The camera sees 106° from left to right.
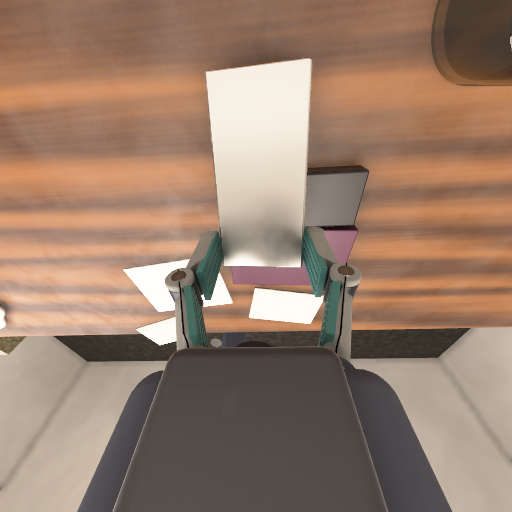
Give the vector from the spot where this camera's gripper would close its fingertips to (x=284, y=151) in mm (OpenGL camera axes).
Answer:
(13, 60, 20)

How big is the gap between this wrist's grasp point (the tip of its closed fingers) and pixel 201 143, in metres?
0.10

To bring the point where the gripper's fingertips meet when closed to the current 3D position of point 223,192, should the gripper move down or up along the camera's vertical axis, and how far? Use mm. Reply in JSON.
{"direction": "up", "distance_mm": 40}

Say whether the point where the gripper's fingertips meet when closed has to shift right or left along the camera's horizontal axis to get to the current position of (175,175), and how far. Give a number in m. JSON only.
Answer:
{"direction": "left", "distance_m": 0.077}

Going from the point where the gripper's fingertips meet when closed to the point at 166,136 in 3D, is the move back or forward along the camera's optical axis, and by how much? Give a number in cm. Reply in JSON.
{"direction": "forward", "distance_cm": 2.0}

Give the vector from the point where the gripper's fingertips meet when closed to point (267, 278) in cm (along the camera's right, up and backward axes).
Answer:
(1.0, -3.0, -9.6)

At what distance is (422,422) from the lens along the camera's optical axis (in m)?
1.55

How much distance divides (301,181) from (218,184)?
0.176 ft

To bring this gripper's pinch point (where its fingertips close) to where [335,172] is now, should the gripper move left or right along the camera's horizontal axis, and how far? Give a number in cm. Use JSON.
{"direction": "right", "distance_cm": 6.0}

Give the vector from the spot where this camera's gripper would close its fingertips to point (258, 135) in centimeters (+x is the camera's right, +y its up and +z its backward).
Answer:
(-0.2, 6.9, 2.1)

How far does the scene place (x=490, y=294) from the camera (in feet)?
0.87

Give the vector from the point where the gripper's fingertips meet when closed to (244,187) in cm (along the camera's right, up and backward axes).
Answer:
(-1.1, 4.2, 1.0)

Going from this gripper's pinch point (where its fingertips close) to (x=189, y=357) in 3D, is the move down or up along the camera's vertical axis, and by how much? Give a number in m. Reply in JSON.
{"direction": "down", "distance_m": 0.021}

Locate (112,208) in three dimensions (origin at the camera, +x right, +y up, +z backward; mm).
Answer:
(-145, 48, -196)

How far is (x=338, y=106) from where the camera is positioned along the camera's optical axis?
5.61 inches

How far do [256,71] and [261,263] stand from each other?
0.11 meters

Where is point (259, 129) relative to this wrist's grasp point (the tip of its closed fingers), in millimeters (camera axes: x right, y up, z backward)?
(-2, 72, 22)

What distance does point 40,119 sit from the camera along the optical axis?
0.15m

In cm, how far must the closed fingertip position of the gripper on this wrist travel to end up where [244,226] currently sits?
2.1

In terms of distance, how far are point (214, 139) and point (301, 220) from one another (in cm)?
7.4
